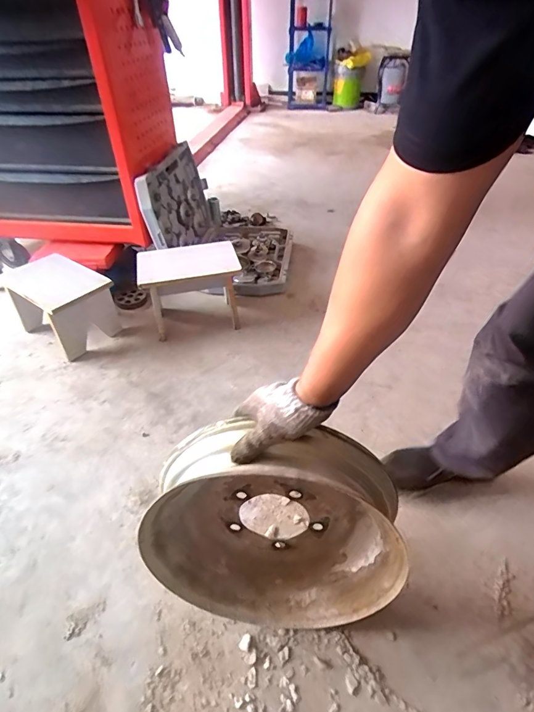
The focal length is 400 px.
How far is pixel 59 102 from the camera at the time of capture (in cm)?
115.6

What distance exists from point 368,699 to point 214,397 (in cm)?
70.1

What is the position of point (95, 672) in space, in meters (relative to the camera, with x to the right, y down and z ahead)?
(-0.273, 0.505, 0.636)

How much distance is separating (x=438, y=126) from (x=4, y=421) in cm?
113.3

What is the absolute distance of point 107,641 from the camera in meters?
0.67

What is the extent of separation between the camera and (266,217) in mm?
2011

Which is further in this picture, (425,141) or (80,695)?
(80,695)

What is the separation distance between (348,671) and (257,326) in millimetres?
915

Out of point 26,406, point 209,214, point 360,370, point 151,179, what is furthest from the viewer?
point 209,214

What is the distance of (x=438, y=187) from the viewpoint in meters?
0.29

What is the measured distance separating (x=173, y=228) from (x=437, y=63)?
1.37m

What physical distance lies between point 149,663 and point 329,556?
1.099ft

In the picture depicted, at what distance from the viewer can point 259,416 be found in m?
0.52

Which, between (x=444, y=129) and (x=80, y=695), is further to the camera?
(x=80, y=695)

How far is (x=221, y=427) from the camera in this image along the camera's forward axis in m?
0.55

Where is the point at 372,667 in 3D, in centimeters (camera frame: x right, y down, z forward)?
(16.6, 49.3, 63.0)

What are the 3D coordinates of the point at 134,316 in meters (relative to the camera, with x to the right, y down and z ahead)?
(-0.457, -0.137, 1.378)

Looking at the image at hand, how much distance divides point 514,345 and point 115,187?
1.40m

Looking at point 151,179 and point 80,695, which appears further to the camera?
point 151,179

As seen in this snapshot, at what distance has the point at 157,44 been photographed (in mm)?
1433

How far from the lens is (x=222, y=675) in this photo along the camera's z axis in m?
0.63

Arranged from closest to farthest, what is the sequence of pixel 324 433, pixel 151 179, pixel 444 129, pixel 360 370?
pixel 444 129 → pixel 360 370 → pixel 324 433 → pixel 151 179

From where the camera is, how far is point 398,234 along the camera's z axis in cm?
34.1
